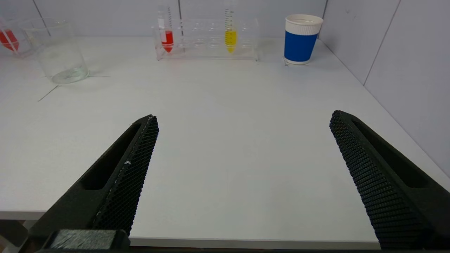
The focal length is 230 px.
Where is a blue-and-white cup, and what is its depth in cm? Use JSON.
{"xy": [303, 24], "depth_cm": 45.5}
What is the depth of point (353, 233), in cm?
21.5
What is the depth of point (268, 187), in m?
0.257
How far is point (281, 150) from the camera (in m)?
0.304
